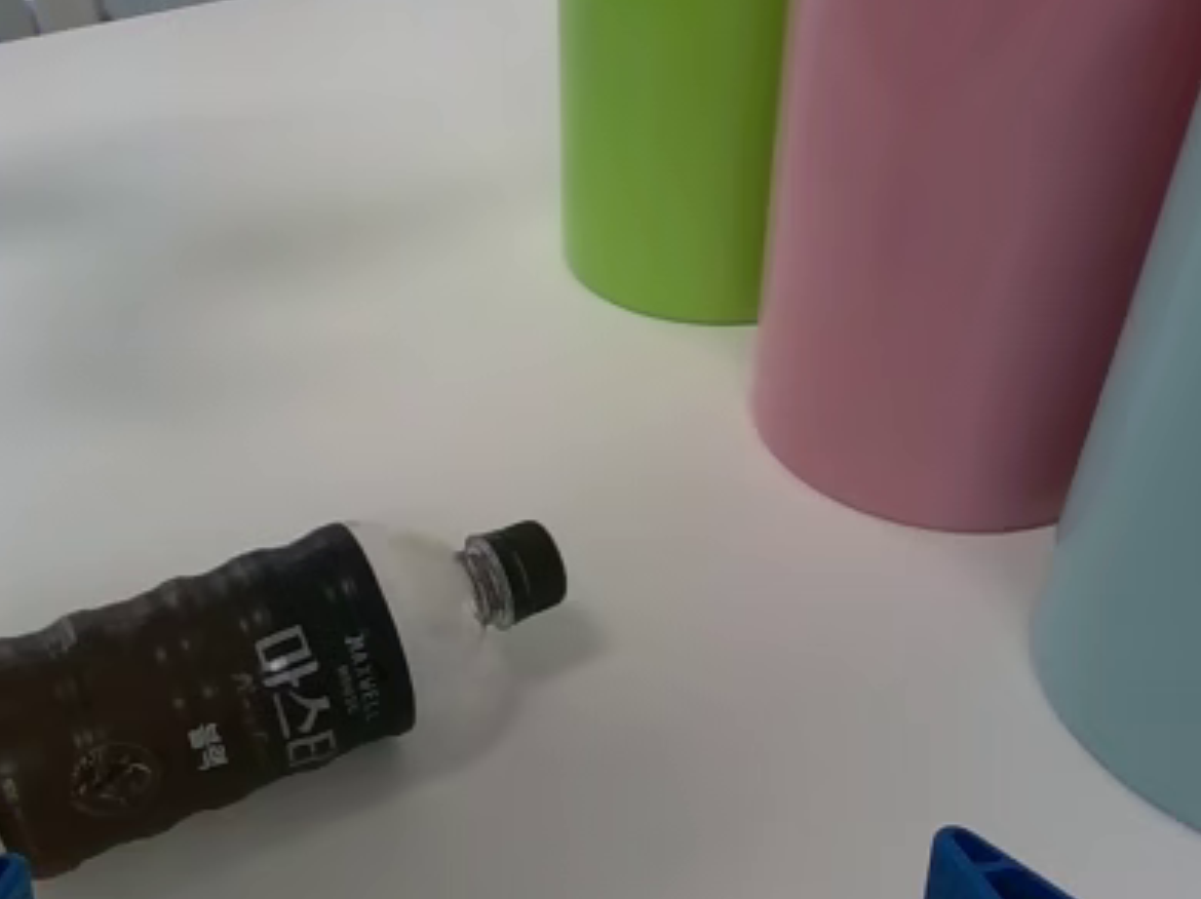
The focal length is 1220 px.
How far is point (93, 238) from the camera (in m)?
0.66
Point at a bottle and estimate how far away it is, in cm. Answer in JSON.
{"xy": [84, 734], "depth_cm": 32.3}
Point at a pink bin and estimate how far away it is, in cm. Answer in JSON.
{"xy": [996, 56], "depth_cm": 33.8}
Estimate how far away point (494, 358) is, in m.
0.55
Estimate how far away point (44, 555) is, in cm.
46.5
